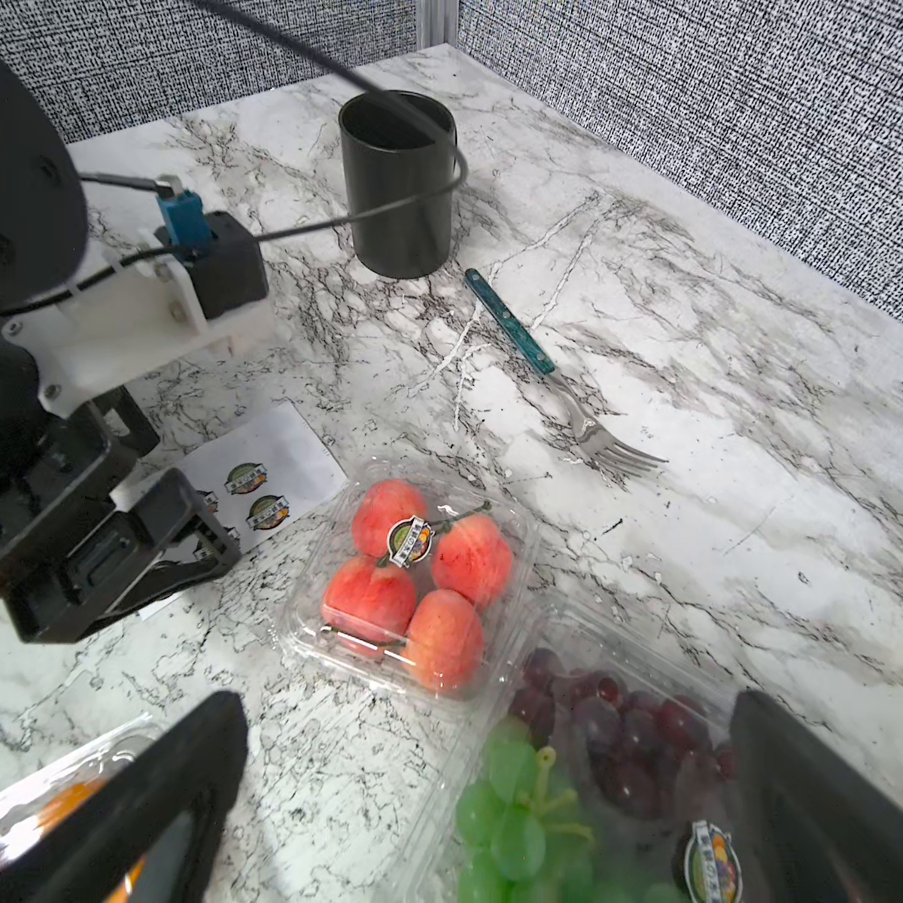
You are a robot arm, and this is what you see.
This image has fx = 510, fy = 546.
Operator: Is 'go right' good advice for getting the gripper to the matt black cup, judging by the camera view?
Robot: No.
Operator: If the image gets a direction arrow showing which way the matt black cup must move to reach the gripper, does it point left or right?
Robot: Right.
